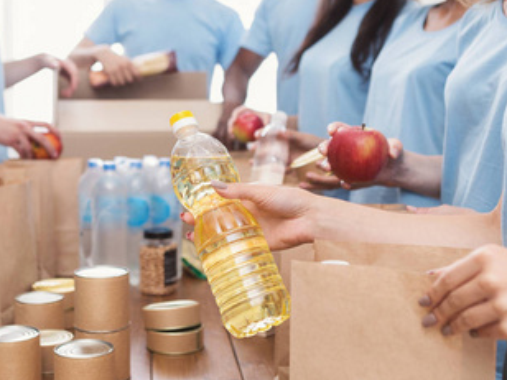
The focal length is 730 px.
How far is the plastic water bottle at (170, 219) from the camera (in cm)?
170.1
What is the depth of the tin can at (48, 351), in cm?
104.0
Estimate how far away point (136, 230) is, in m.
1.637
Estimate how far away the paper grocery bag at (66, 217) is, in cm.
166.0
